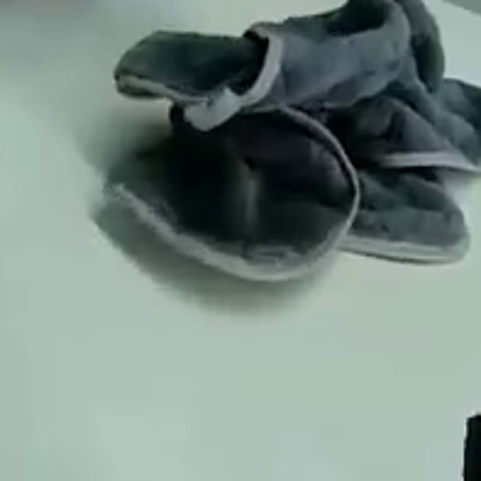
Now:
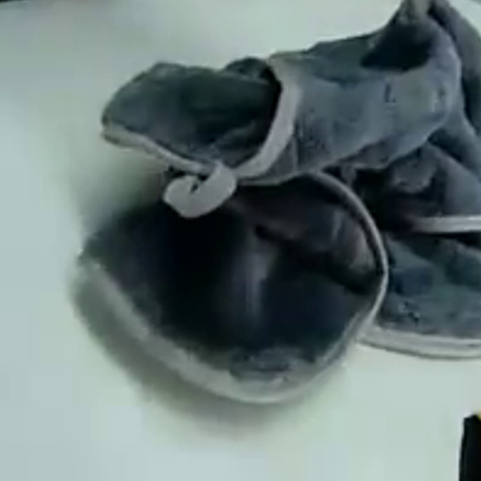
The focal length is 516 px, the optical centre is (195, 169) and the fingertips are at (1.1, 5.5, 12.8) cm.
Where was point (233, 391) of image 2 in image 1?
[244, 272]
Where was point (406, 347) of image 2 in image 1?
[377, 252]
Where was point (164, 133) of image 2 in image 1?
[169, 80]
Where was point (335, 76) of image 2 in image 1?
[308, 35]
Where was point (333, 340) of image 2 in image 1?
[318, 241]
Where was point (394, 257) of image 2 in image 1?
[364, 182]
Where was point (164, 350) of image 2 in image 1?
[184, 242]
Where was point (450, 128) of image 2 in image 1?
[404, 81]
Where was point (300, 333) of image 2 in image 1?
[291, 235]
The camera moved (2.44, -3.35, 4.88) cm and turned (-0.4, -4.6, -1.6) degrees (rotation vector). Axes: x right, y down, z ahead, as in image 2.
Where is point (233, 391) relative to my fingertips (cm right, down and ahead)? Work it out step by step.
In image 1: (244, 272)
Lens distortion: too large to triangulate
Estimated depth ≈ 16.4 cm
Right of the camera ≈ 1.3 cm
Down from the camera ≈ 7.6 cm
Offset = (right, down, depth) - fingertips = (1.3, 7.6, 16.4) - (1.1, 5.5, 12.8) = (0.2, 2.1, 3.6) cm
Between the fingers? no
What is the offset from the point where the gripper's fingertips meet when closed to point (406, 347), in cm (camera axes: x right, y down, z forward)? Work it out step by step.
In image 1: (377, 252)
Lens distortion: too large to triangulate
Estimated depth ≈ 20.4 cm
Right of the camera ≈ 9.3 cm
Down from the camera ≈ 7.9 cm
Offset = (right, down, depth) - fingertips = (9.3, 7.9, 20.4) - (1.1, 5.5, 12.8) = (8.2, 2.4, 7.6) cm
Between the fingers? no
